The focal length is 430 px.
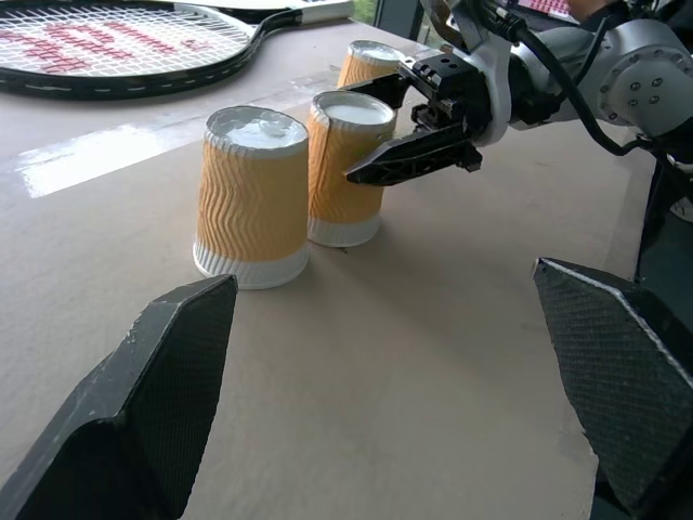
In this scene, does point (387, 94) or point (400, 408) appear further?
point (387, 94)

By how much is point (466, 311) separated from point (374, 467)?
120mm

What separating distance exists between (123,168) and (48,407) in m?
0.195

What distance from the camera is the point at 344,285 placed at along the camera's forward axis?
26.4 centimetres

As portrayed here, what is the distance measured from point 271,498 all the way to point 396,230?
20.6 cm

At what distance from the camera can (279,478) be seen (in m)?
0.170

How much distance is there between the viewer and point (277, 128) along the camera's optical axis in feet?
0.746

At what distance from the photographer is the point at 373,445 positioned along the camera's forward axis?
188 mm

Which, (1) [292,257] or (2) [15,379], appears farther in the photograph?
(1) [292,257]

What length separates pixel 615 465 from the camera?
0.069m

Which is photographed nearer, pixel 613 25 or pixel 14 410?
pixel 14 410

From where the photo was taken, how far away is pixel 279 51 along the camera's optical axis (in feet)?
1.880

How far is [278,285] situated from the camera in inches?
9.96

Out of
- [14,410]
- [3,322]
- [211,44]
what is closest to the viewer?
[14,410]

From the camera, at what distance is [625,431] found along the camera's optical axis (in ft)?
0.219

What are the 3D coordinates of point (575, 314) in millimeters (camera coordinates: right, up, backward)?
(45, -10, -82)

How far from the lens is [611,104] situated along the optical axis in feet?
0.951

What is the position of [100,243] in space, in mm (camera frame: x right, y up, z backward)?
(-145, 12, -248)

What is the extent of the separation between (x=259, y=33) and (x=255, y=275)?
445 mm

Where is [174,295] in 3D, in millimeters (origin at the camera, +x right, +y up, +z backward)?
(-32, -6, -80)

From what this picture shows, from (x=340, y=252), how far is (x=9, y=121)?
0.929ft

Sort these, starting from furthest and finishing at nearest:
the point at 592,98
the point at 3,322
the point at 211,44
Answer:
the point at 211,44 > the point at 592,98 > the point at 3,322

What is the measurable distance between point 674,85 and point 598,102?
44mm
